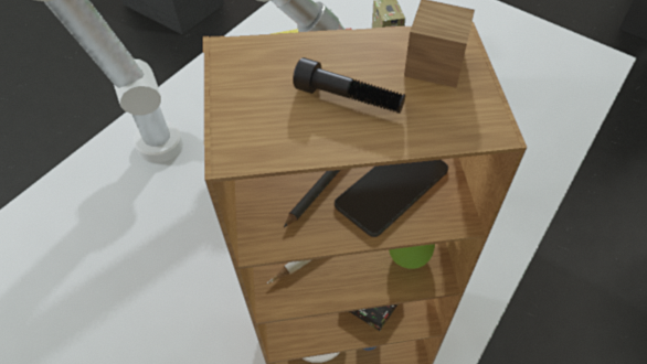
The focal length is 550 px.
closer to camera: the surface at (x=385, y=229) or the block located at (x=437, y=42)? the block located at (x=437, y=42)
How far back from the lens is the marker located at (x=310, y=196)? 648 millimetres
What depth would a depth sensor at the camera report for the phone located at (x=388, y=193)? 653 millimetres
What's the depth to the bolt located at (x=343, y=86)? 517 millimetres
Give the 3D distance separating the block located at (x=437, y=42) and the marker located at (x=310, y=196). 235 millimetres
What's the range from the camera to the surface at (x=360, y=18)? 1637 millimetres
